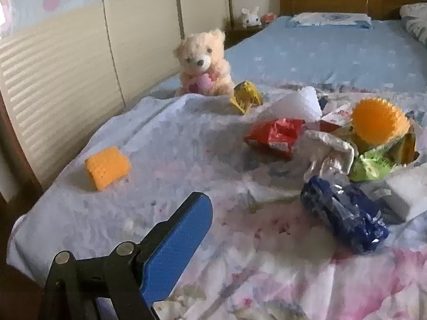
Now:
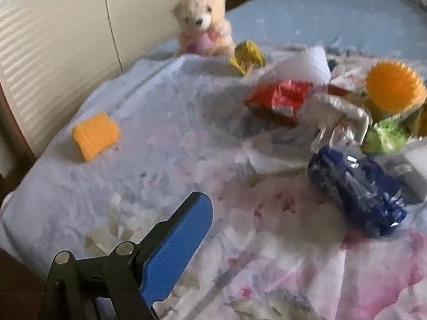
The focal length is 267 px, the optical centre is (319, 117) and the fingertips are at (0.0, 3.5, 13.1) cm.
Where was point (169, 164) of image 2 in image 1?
[177, 194]
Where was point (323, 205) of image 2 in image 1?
[315, 228]
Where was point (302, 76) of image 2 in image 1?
[295, 115]
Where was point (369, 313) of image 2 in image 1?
[355, 319]
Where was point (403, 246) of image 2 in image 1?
[386, 260]
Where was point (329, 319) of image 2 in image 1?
out of view
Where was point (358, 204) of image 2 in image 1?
[343, 225]
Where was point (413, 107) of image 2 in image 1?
[395, 138]
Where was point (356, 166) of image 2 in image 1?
[341, 192]
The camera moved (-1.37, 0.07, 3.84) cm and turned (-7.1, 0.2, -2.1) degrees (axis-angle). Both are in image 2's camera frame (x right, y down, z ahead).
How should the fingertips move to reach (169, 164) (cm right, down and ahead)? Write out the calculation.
In image 1: (177, 194)
Lens distortion: too large to triangulate
Depth by eye: about 29.2 cm
Right of the camera: about -18.7 cm
Down from the camera: about 5.9 cm
From the fingertips = (right, down, depth) - fingertips = (-18.7, 5.9, 29.2) - (0.0, 3.5, 13.1) = (-18.7, 2.4, 16.1) cm
Between the fingers? no
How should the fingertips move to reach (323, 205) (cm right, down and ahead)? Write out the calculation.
In image 1: (315, 228)
Lens distortion: too large to triangulate
Depth by eye: about 24.7 cm
Right of the camera: about 0.4 cm
Down from the camera: about 8.5 cm
From the fingertips = (right, down, depth) - fingertips = (0.4, 8.5, 24.7) - (0.0, 3.5, 13.1) = (0.4, 5.0, 11.6) cm
Between the fingers? no
